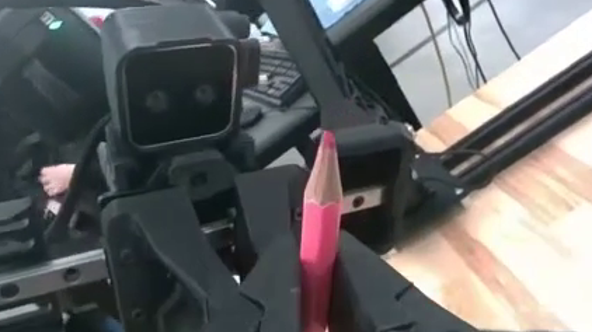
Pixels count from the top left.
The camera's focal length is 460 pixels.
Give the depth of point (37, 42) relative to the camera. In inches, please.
Maybe 7.8 in.
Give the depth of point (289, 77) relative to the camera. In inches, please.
Maybe 38.1 in.
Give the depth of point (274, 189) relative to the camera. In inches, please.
Maybe 6.5 in.
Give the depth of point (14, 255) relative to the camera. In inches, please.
Maybe 5.9 in.
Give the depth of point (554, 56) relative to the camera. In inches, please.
Maybe 26.7 in.
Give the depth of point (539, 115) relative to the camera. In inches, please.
Maybe 23.5 in.
